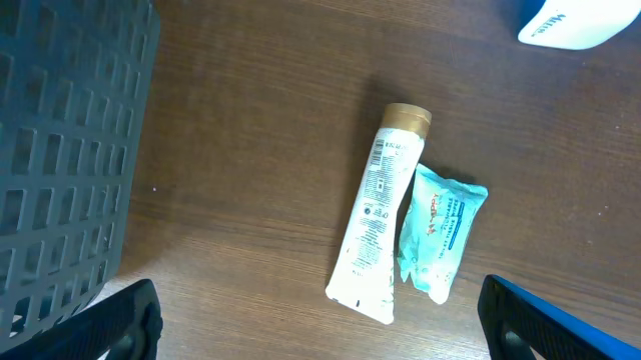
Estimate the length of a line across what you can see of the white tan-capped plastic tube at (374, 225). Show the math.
True span ≈ 21.1 cm
Opposite edges: (358, 311), (397, 104)
Span in the image = √((397 - 358)² + (311 - 104)²) = 211 px
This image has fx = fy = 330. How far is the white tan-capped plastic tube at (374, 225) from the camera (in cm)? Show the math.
Distance from the camera = focal length × true span / span in the image = 330 × 21.1 / 211 = 33.0 cm
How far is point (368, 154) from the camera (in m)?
0.358
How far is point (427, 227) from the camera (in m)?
0.322
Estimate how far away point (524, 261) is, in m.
0.360
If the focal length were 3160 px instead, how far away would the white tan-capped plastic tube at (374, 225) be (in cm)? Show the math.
Distance from the camera = focal length × true span / span in the image = 3160 × 21.1 / 211 = 316.0 cm
